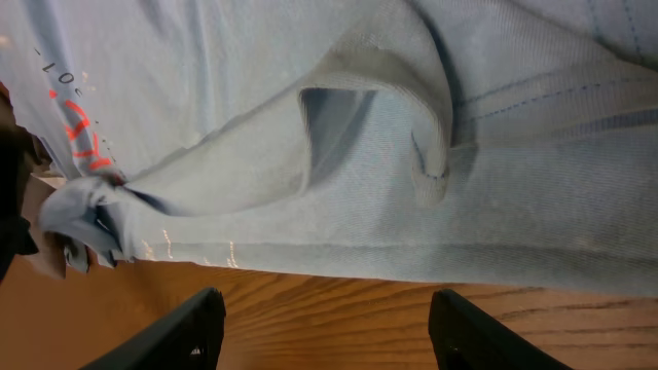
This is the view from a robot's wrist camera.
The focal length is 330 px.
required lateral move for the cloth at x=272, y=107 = Left.
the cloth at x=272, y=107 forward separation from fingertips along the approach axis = 0.110 m.
